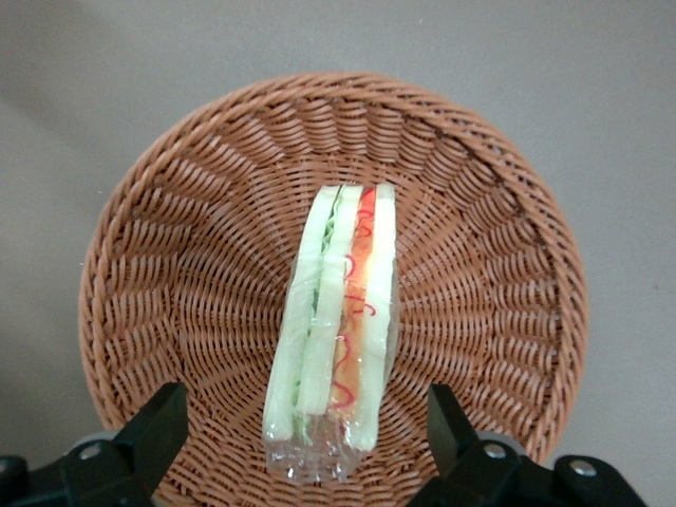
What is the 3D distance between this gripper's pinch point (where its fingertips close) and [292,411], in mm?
13

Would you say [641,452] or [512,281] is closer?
[512,281]

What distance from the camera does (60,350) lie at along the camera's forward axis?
0.966 ft

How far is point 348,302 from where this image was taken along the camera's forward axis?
0.631 ft

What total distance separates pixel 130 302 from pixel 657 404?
0.369 meters

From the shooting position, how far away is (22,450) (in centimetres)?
30.3

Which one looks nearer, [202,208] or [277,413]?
[277,413]

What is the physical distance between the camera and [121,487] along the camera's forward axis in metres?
0.085

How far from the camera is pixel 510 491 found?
0.309 ft

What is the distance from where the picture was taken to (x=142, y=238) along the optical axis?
0.805 feet

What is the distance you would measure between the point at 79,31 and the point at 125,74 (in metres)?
0.040

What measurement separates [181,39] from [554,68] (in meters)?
0.248

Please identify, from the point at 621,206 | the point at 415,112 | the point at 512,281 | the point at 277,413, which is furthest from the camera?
the point at 621,206

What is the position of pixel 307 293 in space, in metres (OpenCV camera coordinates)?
(-0.016, 0.017, 0.201)

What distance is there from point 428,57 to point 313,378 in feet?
0.721

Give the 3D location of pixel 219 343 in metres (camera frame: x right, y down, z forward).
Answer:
(-0.083, 0.058, 0.280)

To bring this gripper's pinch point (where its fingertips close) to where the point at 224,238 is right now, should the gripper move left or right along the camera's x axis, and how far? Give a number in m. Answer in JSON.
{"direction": "left", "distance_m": 0.065}

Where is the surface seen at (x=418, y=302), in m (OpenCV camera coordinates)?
(0.052, 0.029, 0.272)

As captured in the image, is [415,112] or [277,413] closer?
[277,413]

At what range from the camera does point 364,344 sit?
0.181m

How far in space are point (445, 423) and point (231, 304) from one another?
189mm

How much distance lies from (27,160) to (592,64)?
387mm

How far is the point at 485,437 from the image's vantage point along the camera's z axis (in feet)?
0.410

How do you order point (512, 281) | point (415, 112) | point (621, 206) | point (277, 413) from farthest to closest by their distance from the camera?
1. point (621, 206)
2. point (512, 281)
3. point (415, 112)
4. point (277, 413)

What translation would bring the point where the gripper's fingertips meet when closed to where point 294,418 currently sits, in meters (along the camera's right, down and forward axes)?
(-0.007, 0.012, 0.001)

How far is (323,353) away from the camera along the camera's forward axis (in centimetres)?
17.8

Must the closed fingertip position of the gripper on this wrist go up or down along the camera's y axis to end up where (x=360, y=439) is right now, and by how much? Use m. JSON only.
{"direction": "down", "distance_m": 0.021}
